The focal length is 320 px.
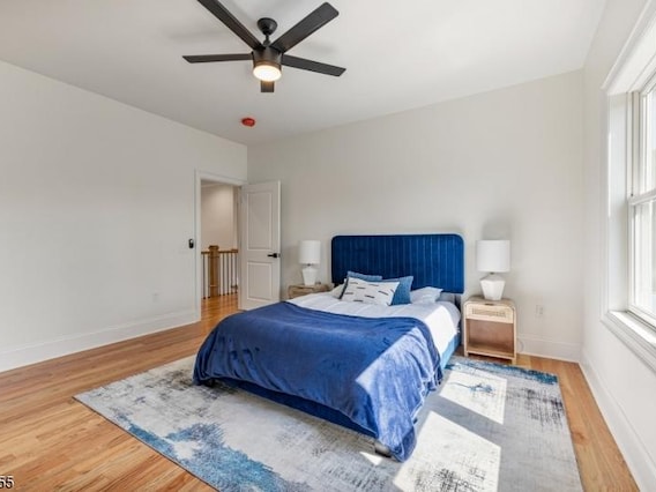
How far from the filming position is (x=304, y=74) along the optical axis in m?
3.08

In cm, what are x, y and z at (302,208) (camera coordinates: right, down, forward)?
(-40, -56, 485)

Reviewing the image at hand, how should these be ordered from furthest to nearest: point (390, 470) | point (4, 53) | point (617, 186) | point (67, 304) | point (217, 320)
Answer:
point (217, 320) → point (67, 304) → point (4, 53) → point (617, 186) → point (390, 470)

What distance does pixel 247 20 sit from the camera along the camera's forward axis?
2308mm

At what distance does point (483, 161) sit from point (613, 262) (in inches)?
65.1

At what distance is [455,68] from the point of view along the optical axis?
9.93 ft

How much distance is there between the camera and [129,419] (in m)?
2.12

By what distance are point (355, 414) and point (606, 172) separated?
2382 millimetres

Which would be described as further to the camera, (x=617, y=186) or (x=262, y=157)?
(x=262, y=157)

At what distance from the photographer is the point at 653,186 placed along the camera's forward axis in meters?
1.99

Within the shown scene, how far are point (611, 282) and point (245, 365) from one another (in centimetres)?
261

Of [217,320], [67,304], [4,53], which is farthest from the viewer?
[217,320]

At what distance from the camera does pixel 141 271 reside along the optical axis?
4022 mm

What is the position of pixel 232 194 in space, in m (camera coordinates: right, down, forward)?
(-2.42, -1.30, 8.16)

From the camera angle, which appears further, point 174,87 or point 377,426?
point 174,87

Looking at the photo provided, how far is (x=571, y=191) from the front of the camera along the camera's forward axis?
314 centimetres

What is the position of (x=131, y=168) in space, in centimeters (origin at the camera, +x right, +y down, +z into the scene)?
(-241, -95, 391)

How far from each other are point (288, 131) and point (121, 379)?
3.62 meters

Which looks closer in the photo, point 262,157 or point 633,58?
point 633,58

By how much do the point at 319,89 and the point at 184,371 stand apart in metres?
3.07

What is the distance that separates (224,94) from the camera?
3493mm

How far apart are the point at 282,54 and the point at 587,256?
121 inches

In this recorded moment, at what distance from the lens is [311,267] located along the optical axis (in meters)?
4.53
